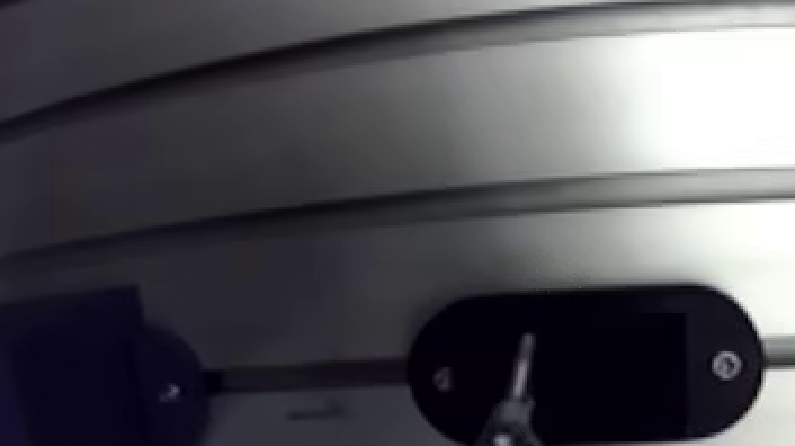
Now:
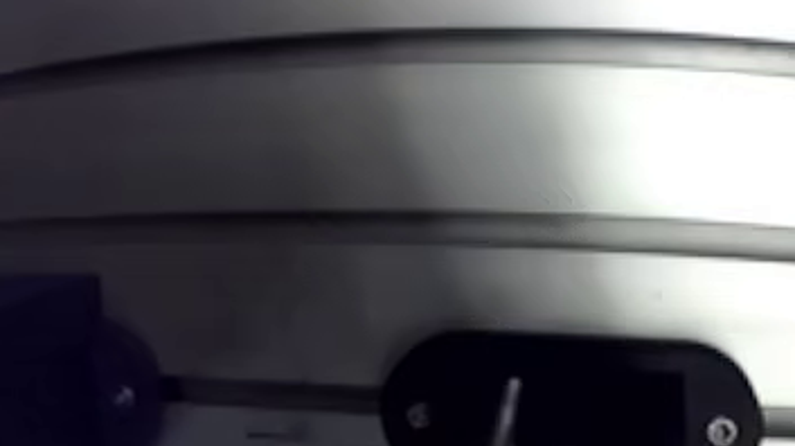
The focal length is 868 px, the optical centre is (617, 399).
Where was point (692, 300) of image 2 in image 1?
[691, 245]
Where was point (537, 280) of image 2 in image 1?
[543, 241]
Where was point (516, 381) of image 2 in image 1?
[530, 337]
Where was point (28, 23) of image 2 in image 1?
[42, 62]
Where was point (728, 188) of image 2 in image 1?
[712, 137]
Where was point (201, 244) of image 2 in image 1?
[229, 245]
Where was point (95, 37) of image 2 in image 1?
[108, 66]
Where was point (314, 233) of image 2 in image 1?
[333, 222]
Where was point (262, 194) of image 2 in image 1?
[280, 192]
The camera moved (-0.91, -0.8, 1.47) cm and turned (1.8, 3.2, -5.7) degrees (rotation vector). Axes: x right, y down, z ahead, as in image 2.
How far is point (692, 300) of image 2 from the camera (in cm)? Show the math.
Match in image 1: (691, 245)
Lens distortion: small
Corrected for the turn = (691, 245) rotated by (-1.8, -3.2, 5.7) degrees = (656, 279)
Disparity in x = 656 - 692 = -36 px
Pixels from centre = 656 - 617 = 39 px
Depth = (focal length * move right - pixels from centre * move ahead) / disparity = (868 * (-0.91) - 39 * 1.47) / (-36) = (-789.88 - 57.33) / (-36) = -847.21 / (-36) = 23.5 cm
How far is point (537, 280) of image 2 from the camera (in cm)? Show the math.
Match in image 1: (543, 241)
Lens distortion: small
Corrected for the turn = (543, 241) rotated by (-1.8, -3.2, 5.7) degrees = (509, 259)
Disparity in x = 509 - 537 = -28 px
Pixels from centre = 509 - 617 = -108 px
Depth = (focal length * move right - pixels from centre * move ahead) / disparity = (868 * (-0.91) - (-108) * 1.47) / (-28) = (-789.88 - (-158.76)) / (-28) = -631.12 / (-28) = 22.5 cm
